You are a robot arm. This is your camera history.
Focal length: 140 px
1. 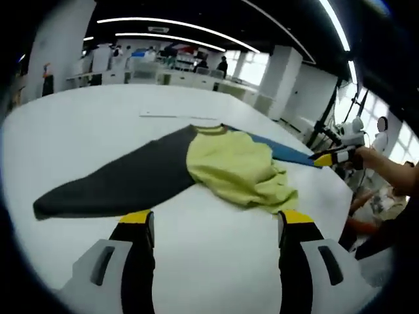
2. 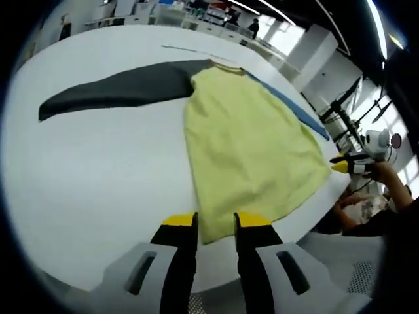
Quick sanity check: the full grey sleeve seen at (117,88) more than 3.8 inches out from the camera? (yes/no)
yes

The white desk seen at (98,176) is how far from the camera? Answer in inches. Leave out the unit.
4.2

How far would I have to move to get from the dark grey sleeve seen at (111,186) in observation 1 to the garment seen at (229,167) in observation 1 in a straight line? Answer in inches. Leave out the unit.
8.0

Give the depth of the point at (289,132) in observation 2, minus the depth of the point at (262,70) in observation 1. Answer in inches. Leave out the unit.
-164.3

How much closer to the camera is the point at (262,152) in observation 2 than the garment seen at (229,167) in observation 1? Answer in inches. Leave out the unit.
1.4

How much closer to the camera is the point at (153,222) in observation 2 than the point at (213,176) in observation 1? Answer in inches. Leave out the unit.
5.1

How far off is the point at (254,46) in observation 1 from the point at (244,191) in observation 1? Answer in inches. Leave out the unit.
248.9

